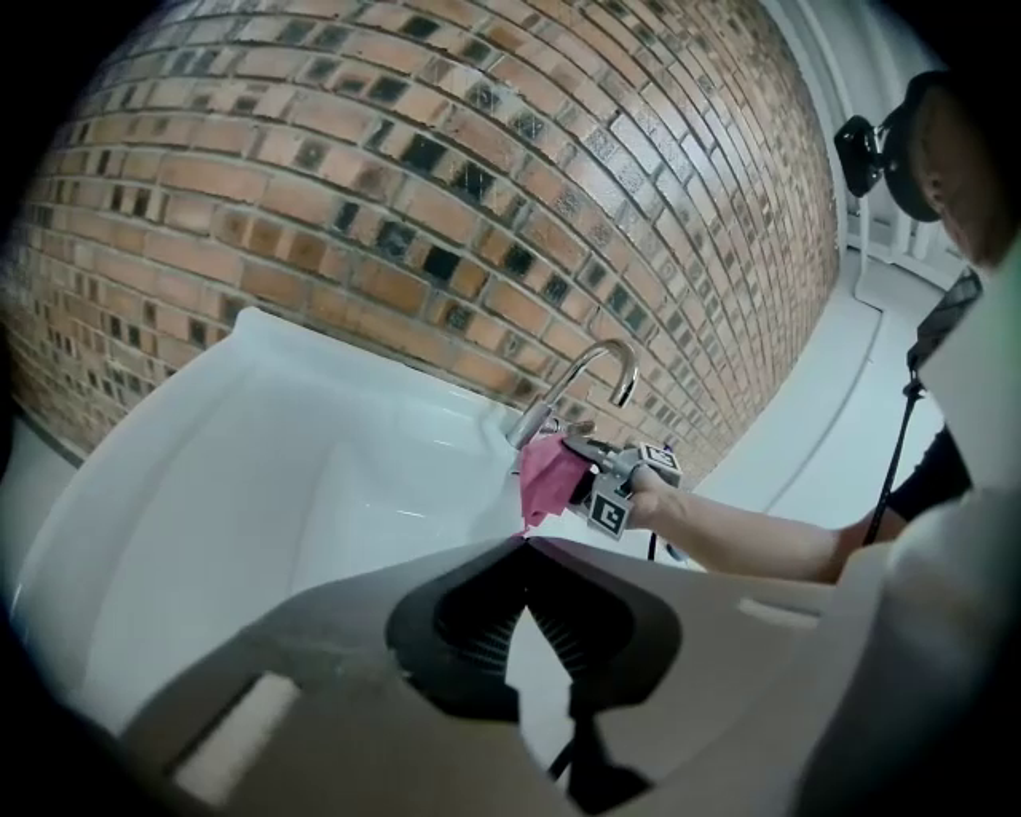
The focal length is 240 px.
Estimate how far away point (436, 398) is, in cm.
40.1
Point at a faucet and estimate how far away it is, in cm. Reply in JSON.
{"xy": [533, 418], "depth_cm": 43.2}
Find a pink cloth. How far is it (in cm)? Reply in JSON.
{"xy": [551, 469], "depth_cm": 38.0}
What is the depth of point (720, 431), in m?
0.90
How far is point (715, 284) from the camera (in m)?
0.45
